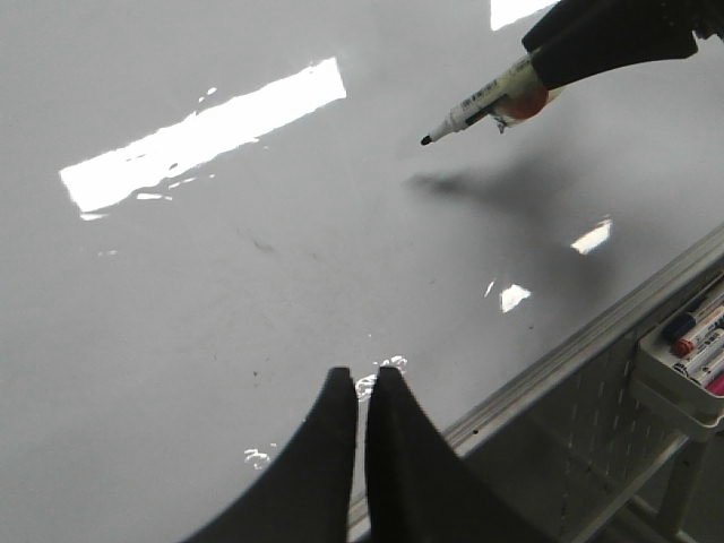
Depth check: is the rail located at (588, 350) in front of point (171, 162) from the camera's point of view?
Options: Yes | No

No

Compare point (95, 488) with the marker located at (487, 102): which one is closer to the camera?
Options: point (95, 488) | the marker located at (487, 102)

point (95, 488)

Which is farther out, point (31, 373) or point (566, 236)?
Options: point (31, 373) | point (566, 236)

point (566, 236)

Which of point (50, 204) and point (648, 267) is at the front, depth-wise?
Options: point (648, 267) | point (50, 204)

point (50, 204)

Now find how far point (566, 236) is from the rail located at (588, 350).
Options: 3.0 in | 5.2 in | 1.7 in

3.0 in

Where along the depth axis is point (592, 274), counting from the camera?
Options: 31.5 in | 15.0 in

15.0 in

Find the distance between the marker located at (487, 102) and point (50, 204).
Options: 13.5 in | 6.1 in | 9.1 in

9.1 in

